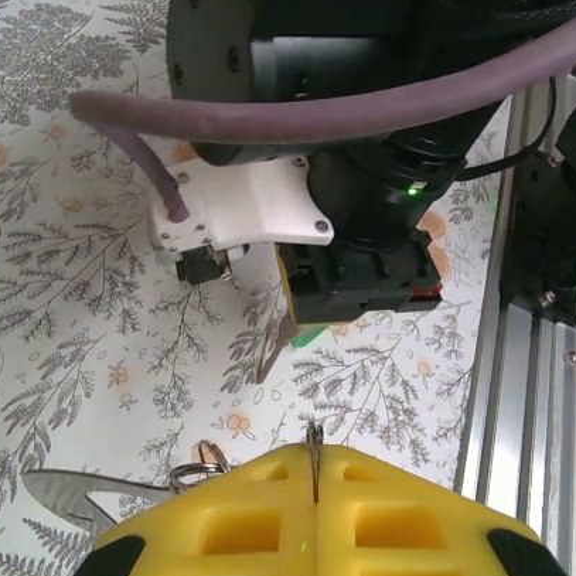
How far left/right must the TCP travel to sit in line with the aluminium rail @ <528, 396> in cm? Answer: right by 16.2 cm
How does the arm need to move the fingertips, in the gripper frame, to reach the silver key blade @ <74, 493> in cm? Answer: left by 12.3 cm, down by 15.8 cm and forward by 13.6 cm
If the hand keeps moving straight where it points, how far until the fingertips are level with the aluminium rail @ <528, 396> in cm? Answer: approx. 25.4 cm
